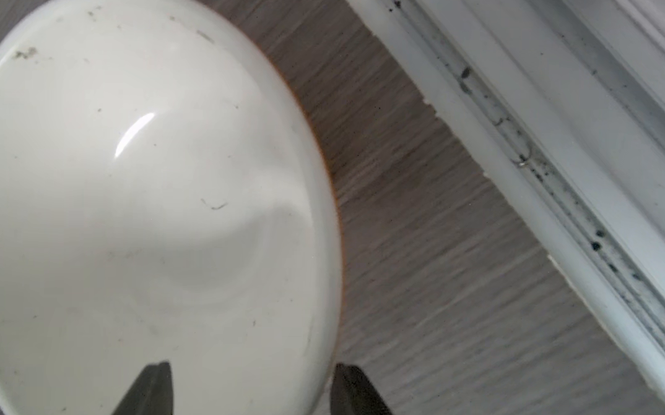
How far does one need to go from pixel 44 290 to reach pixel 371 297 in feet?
0.35

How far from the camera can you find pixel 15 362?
0.11 m

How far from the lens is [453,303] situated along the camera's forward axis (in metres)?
0.14

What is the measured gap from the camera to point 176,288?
142mm

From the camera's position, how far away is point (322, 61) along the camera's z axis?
5.62 inches

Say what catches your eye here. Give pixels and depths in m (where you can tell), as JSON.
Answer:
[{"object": "orange bowl", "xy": [138, 191], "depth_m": 0.140}, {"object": "aluminium frame rail", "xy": [524, 107]}]

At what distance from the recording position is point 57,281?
12.7cm

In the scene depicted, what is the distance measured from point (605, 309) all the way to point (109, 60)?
15.6 cm

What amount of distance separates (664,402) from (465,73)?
0.325ft

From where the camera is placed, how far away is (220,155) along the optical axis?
135mm

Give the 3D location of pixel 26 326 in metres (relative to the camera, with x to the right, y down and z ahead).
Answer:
(-0.094, 0.034, 0.119)

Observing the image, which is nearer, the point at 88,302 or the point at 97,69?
the point at 97,69

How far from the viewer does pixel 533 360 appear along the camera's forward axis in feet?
0.45

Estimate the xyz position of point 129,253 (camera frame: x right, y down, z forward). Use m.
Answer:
(-0.073, 0.015, 0.141)

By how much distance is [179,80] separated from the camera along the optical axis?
124mm

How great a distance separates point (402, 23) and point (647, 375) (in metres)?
0.12

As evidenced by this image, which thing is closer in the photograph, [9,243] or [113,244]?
[9,243]
